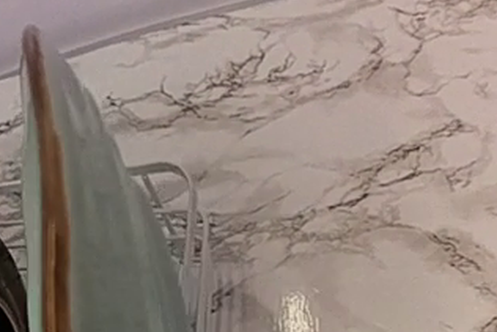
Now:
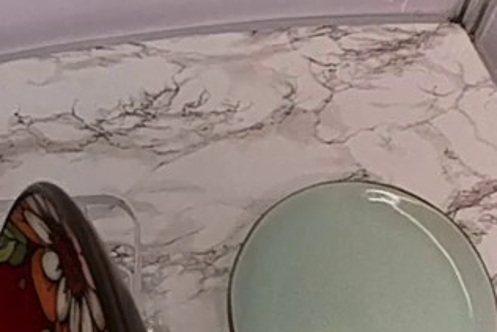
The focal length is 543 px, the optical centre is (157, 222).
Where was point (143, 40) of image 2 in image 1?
[228, 11]
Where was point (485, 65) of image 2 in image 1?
out of view
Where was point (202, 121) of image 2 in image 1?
[288, 85]
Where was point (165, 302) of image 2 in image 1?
[252, 271]
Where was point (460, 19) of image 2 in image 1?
out of view
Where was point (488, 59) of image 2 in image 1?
out of view
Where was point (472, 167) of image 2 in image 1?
out of view
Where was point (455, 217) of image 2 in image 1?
out of view
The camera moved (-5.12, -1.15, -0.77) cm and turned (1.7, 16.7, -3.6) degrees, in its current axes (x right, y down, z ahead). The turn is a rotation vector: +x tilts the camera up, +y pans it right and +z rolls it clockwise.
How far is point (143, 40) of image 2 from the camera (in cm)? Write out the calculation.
Same point in image 1: (228, 11)
Lens distortion: too large to triangulate
Depth by eye: about 50.3 cm
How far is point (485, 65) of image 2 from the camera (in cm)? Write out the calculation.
Same point in image 1: out of view, so can't triangulate
Depth by eye: about 48.3 cm
